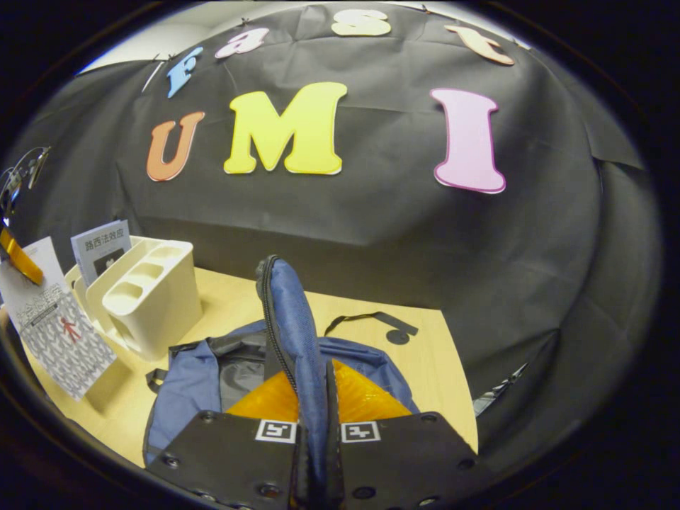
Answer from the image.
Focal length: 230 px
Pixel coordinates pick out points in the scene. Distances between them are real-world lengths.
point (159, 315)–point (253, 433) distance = 39.1 centimeters
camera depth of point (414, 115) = 42.3 centimeters
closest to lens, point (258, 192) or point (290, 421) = point (290, 421)
